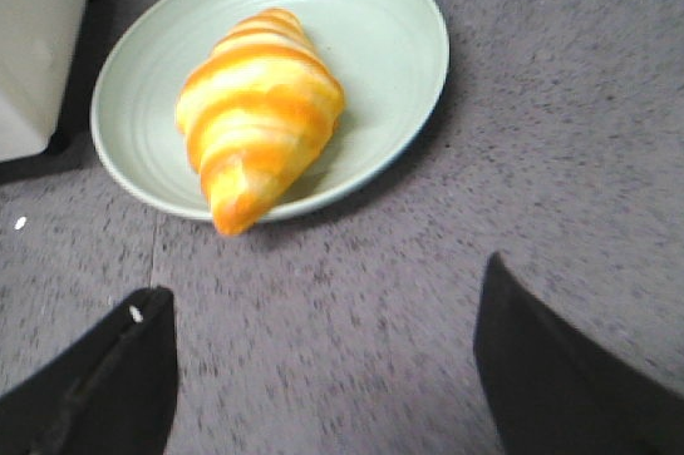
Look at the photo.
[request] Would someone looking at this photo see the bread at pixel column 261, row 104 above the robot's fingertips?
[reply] Yes.
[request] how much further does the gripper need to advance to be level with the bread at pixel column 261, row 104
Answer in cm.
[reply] 16.7 centimeters.
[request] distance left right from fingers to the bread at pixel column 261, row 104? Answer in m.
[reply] Left by 0.026 meters.
